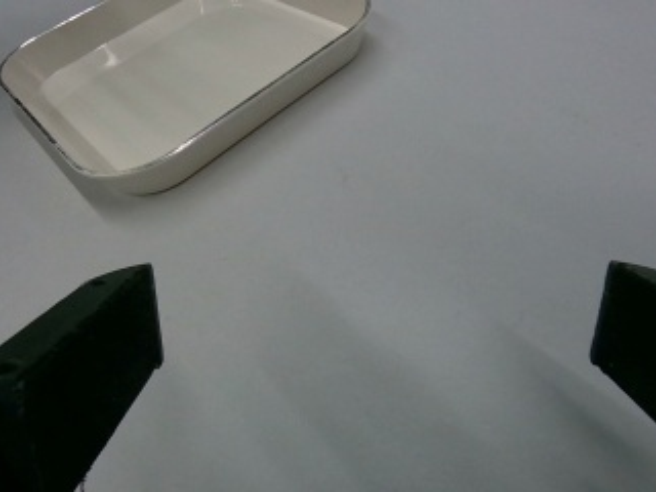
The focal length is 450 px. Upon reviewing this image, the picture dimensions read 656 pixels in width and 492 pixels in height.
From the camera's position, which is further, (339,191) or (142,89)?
(142,89)

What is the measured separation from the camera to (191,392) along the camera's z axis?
0.124 metres

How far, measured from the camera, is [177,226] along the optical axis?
0.537 ft

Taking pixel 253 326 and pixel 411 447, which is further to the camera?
pixel 253 326

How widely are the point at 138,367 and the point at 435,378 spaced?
7.2 cm

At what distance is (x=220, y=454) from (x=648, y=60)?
211 millimetres

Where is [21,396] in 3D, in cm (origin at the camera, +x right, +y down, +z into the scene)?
(-3.8, 1.9, 5.5)

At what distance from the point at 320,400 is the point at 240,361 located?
0.026 metres

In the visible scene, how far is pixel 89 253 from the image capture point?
163mm

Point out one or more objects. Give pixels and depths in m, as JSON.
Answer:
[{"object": "dish", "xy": [230, 113], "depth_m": 0.167}]

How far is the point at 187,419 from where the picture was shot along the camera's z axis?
0.394 feet

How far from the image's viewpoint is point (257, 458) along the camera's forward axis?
11.1cm

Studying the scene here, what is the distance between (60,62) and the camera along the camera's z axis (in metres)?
0.245

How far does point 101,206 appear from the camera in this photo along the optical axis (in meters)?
0.177

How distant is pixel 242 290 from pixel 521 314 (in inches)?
3.27

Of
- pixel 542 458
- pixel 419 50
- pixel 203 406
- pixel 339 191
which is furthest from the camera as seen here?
pixel 419 50

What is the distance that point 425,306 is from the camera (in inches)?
5.04

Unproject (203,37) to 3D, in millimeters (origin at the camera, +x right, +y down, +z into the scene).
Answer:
(-67, -112, 240)
